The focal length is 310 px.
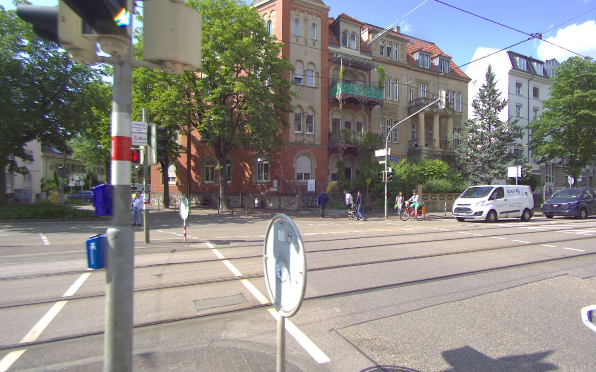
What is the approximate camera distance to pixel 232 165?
2780 centimetres

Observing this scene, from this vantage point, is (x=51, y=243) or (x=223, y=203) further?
(x=223, y=203)

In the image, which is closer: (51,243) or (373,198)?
(51,243)

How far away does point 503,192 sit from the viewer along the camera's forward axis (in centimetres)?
1635

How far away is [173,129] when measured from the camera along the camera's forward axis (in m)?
30.7

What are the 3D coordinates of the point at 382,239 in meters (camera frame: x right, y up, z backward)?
(2.42, -1.46, -8.99)

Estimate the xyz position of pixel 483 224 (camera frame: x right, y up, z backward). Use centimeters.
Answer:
(795, -150, -1326)

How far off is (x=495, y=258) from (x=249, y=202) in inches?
850

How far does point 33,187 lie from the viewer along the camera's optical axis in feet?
116

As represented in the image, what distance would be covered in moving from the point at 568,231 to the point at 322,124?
18.6 meters

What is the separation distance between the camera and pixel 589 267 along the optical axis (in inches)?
227

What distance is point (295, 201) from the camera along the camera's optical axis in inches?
925

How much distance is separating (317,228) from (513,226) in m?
7.95

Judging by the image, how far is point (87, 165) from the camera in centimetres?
5910

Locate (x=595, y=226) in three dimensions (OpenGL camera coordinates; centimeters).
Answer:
(1207, -150, -1248)

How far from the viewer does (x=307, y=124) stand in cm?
2789

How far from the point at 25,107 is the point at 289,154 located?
1609 centimetres

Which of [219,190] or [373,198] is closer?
[219,190]

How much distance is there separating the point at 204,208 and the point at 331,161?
37.8 feet

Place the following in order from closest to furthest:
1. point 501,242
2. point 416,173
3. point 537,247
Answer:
point 537,247 < point 501,242 < point 416,173

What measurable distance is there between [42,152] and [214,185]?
37.8 metres

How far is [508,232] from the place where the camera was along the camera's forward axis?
34.9 feet

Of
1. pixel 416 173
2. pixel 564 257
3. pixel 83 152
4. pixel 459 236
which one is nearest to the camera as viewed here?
pixel 564 257
